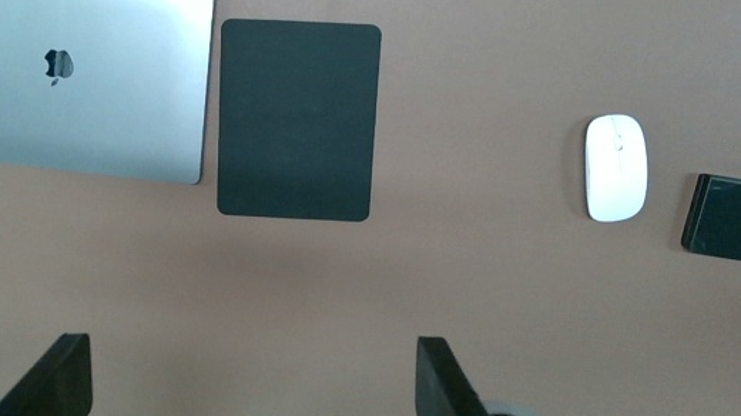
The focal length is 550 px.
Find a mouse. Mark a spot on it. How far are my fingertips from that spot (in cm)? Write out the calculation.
Where the fingertips would meet: pixel (254, 348), depth: about 16.4 cm
Mouse: pixel (616, 141), depth: about 55.3 cm
Ahead = object depth - fingertip depth = 55.3 - 16.4 = 38.9 cm
Right of the fingertips: about 34.0 cm
Down from the fingertips: about -6.1 cm
Distance = sqrt(ahead^2 + right^2 + down^2) = sqrt(38.9^2 + 34.0^2 + (-6.1)^2) = 52.0 cm
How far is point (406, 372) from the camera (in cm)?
61.8
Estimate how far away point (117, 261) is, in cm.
60.7
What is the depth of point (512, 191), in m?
0.583
